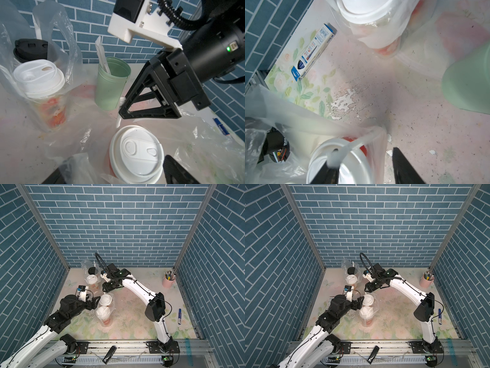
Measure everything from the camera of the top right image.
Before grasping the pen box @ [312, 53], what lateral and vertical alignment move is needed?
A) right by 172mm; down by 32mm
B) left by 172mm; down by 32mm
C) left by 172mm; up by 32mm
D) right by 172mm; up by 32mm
C)
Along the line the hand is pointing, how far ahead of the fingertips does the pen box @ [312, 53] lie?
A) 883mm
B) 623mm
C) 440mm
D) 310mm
D)
